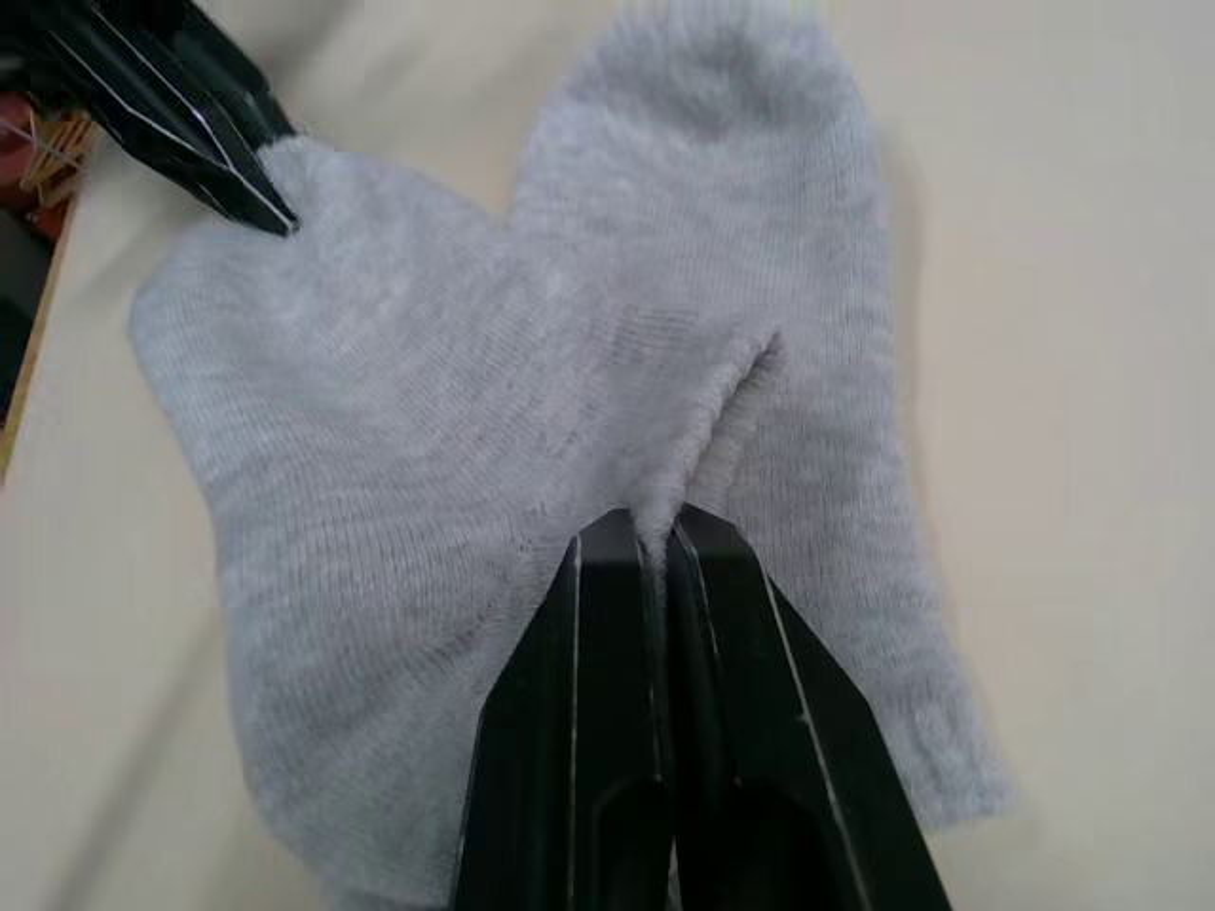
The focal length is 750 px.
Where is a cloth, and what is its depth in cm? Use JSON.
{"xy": [407, 390], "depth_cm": 13.0}
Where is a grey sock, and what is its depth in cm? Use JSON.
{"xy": [703, 156], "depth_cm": 14.4}
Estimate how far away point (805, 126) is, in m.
0.135
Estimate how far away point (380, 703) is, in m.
0.095
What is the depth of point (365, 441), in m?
0.122
